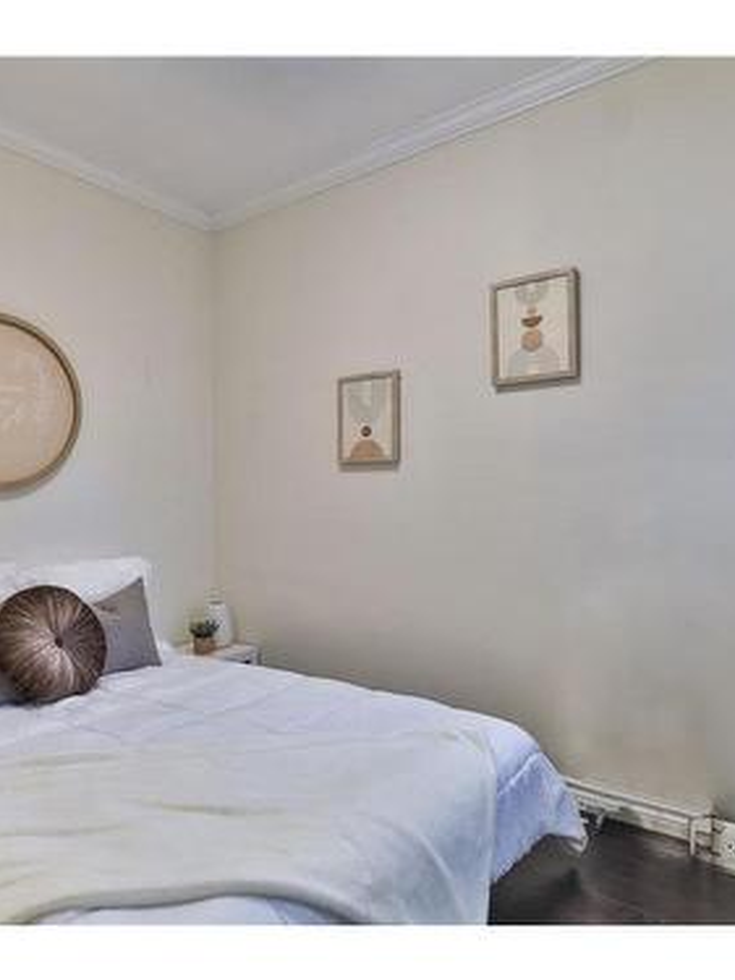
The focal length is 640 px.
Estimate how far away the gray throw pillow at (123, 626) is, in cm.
245.3
